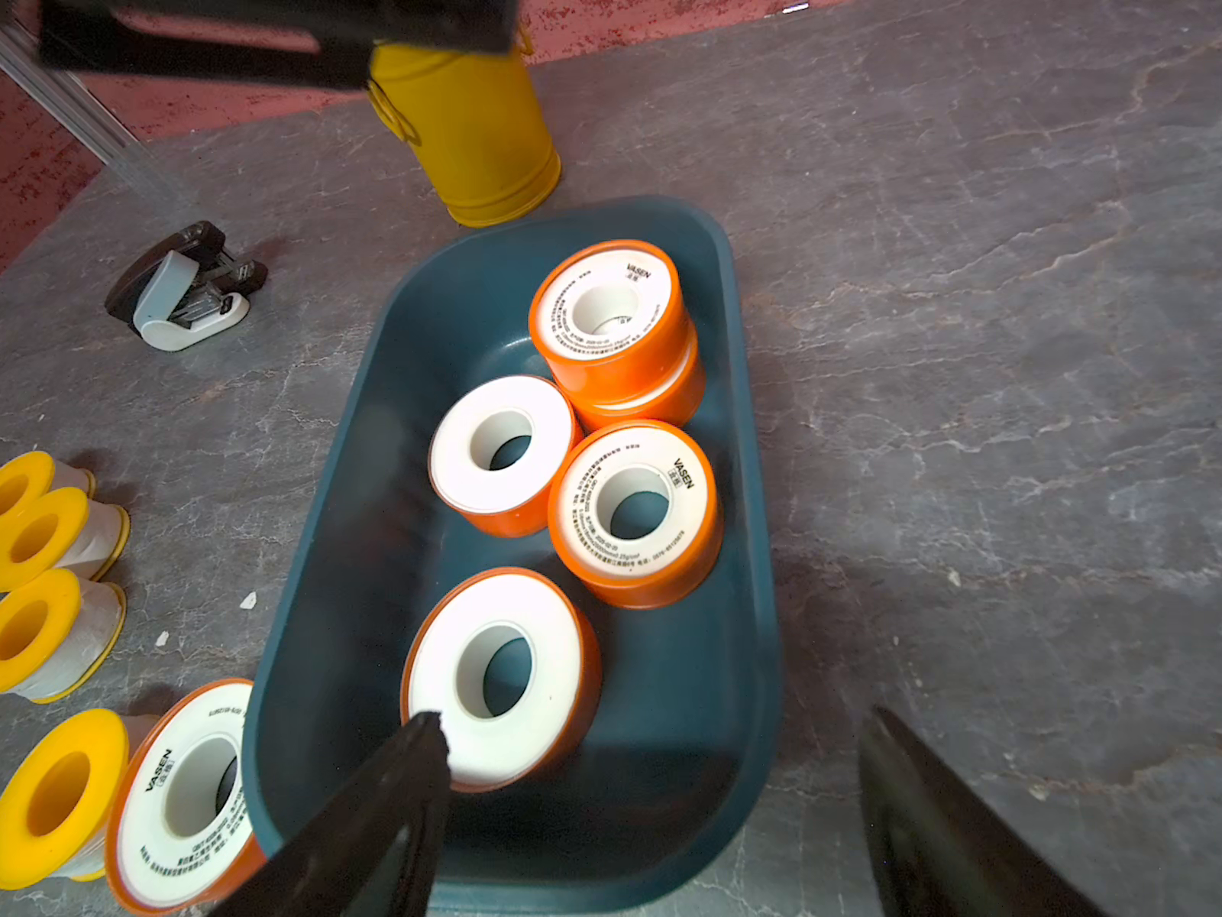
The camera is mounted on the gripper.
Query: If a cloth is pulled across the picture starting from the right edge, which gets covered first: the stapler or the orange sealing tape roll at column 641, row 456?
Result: The orange sealing tape roll.
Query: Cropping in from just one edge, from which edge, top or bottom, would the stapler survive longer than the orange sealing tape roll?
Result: Bottom.
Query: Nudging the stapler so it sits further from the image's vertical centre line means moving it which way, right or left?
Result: Left.
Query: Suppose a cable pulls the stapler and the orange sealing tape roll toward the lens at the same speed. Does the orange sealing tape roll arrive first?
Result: Yes.
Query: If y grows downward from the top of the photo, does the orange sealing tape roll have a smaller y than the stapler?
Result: No.
